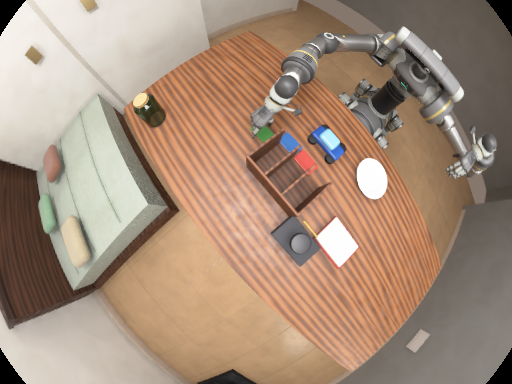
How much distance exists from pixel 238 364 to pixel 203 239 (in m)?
1.375

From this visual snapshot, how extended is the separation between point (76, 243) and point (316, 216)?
4.748 feet

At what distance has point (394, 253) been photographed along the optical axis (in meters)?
0.642

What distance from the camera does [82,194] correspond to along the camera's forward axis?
0.912 metres

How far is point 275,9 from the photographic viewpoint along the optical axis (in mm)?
1682

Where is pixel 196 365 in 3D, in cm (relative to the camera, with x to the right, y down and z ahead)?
(-62.1, 181.1, 118.8)

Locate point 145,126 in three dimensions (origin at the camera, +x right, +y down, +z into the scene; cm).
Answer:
(-50.2, -29.8, 67.8)

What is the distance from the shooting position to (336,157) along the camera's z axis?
65.8 centimetres

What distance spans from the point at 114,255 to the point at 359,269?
5.368ft

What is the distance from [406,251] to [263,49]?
4.196 feet

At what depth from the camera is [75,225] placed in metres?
0.785

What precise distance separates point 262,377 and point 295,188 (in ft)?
6.744

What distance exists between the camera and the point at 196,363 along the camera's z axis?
3.914 feet

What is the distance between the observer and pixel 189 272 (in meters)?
1.338

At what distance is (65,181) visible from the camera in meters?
0.915

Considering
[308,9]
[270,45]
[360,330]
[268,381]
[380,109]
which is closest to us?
[360,330]

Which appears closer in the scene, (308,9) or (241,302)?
(241,302)

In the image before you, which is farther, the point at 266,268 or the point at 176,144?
the point at 176,144

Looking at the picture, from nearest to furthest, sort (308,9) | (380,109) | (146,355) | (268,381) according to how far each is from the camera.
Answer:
1. (380,109)
2. (146,355)
3. (268,381)
4. (308,9)

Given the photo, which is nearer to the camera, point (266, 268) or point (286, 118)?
point (266, 268)

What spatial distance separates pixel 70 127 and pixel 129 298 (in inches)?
69.55

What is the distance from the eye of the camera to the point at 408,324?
1.151 m

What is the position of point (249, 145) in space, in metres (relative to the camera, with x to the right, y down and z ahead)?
(-0.025, -0.179, 0.679)
